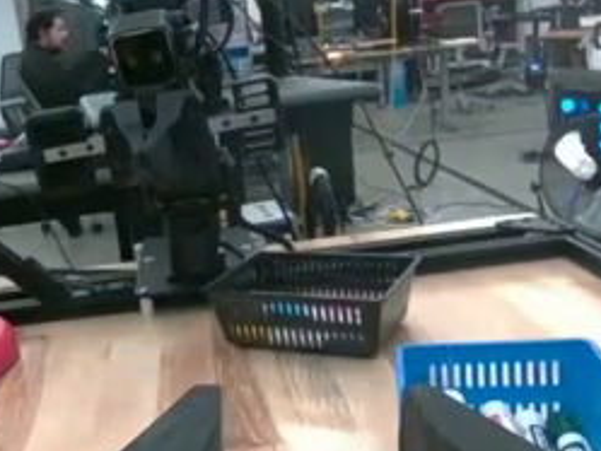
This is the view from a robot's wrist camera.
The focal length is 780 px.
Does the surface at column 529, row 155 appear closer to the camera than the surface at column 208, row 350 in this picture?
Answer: No
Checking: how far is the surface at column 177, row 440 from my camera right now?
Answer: 3.3 in
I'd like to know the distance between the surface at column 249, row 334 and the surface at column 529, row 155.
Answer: 131.9 in
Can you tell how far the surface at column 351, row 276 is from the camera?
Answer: 29.4 in
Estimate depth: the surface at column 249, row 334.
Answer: 24.9 in
